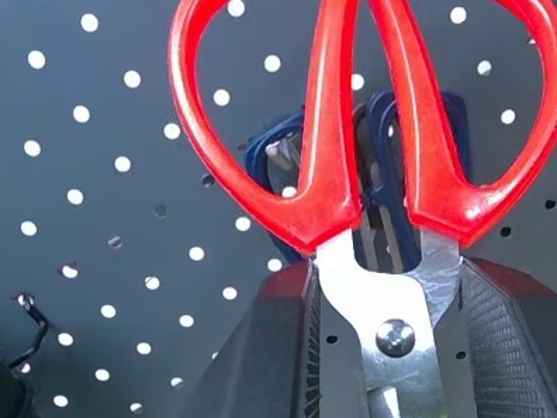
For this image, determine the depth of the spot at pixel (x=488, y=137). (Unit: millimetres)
213 millimetres.
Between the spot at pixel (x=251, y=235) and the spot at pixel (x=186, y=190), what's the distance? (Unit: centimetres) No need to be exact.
3 centimetres.
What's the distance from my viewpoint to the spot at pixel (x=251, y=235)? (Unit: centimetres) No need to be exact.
23 centimetres.
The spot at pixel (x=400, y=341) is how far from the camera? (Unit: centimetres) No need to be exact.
9 centimetres.
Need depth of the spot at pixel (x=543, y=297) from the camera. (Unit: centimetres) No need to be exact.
7 centimetres.
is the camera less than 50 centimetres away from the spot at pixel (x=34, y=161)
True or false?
True.
